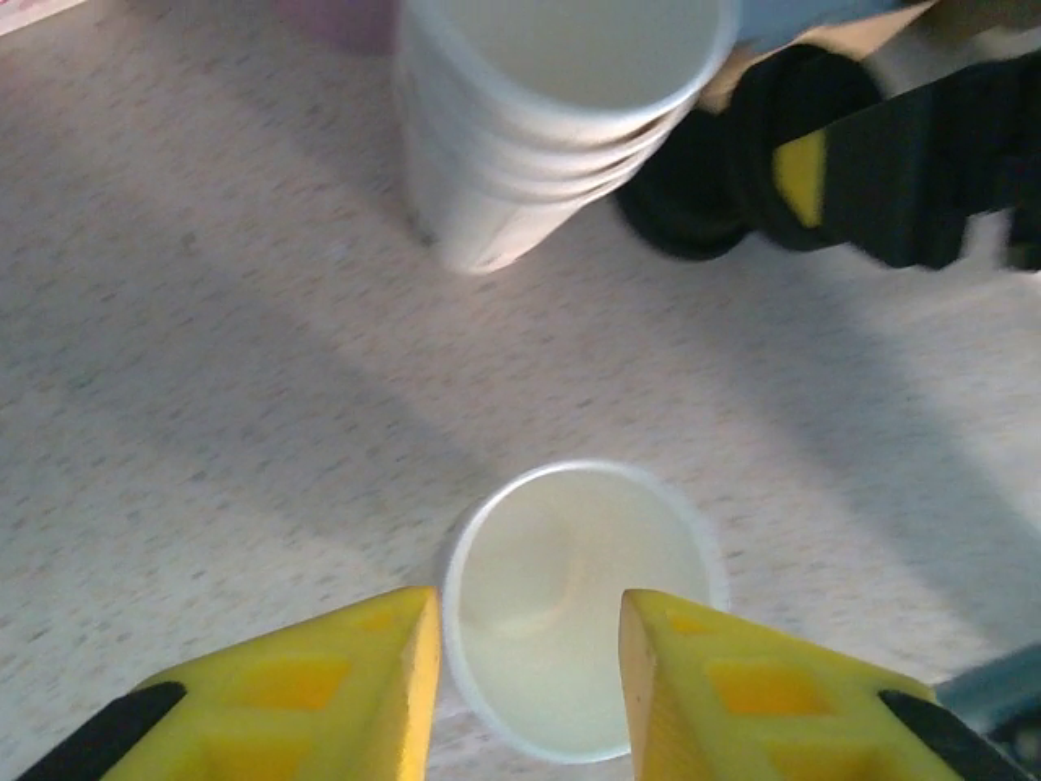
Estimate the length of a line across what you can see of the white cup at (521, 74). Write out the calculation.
Real size ~ 7.9 cm
Edges: (417, 74), (711, 74)
Apparent size = 711 - 417 = 294 px
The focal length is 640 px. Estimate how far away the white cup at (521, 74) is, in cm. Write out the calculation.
Depth = focal length * real size / apparent size = 640 * 7.9 / 294 = 17.2 cm
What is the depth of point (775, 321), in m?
0.348
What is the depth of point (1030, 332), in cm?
39.2
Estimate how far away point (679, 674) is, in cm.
6.6
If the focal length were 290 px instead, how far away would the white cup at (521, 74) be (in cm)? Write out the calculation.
Depth = focal length * real size / apparent size = 290 * 7.9 / 294 = 7.8 cm
